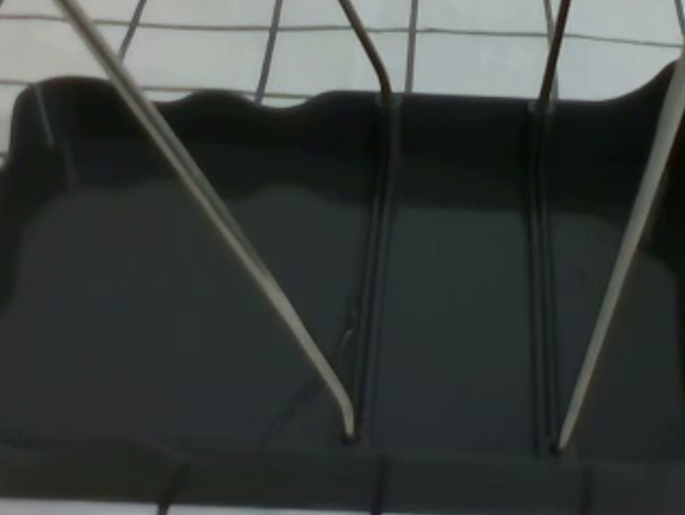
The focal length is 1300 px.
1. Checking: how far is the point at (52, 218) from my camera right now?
roughly 39.7 centimetres
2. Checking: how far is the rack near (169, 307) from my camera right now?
roughly 36.8 centimetres
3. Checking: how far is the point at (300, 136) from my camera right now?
roughly 41.5 centimetres
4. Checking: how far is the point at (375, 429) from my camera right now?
roughly 32.9 centimetres
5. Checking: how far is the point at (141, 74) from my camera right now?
roughly 46.0 centimetres
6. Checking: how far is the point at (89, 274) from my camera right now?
roughly 37.8 centimetres
